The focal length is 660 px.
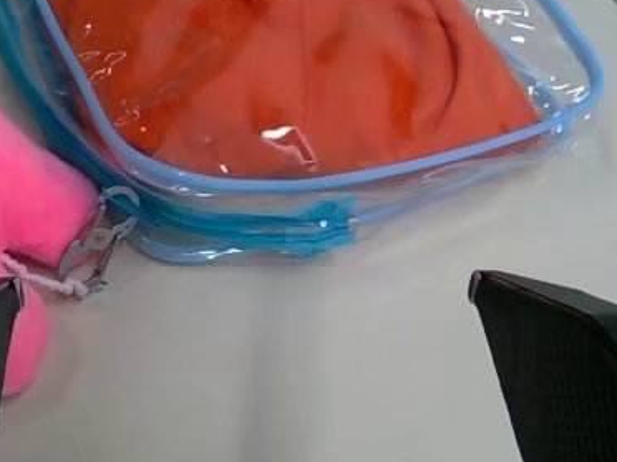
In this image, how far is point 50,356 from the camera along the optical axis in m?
0.17

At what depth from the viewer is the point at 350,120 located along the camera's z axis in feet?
0.73

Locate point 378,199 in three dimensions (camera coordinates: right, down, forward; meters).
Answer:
(0.022, -0.010, 0.217)

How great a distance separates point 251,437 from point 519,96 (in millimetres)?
159

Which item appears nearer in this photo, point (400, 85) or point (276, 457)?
point (276, 457)

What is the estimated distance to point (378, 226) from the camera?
0.726 feet

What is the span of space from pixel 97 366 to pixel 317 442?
6.5 cm

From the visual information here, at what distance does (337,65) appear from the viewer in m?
0.23

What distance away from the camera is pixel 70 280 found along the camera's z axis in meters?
0.18

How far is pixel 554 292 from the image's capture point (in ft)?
0.29

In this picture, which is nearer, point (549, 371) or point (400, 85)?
point (549, 371)

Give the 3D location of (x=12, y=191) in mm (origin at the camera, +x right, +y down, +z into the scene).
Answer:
(-78, -11, 163)

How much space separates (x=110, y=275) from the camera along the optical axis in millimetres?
193

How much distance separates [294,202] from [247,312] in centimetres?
3.6

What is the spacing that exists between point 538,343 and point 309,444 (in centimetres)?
10.7

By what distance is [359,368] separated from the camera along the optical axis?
0.643 ft

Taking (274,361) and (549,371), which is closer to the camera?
(549,371)

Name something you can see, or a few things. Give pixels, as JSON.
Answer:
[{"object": "clear plastic pouch", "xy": [365, 216]}]
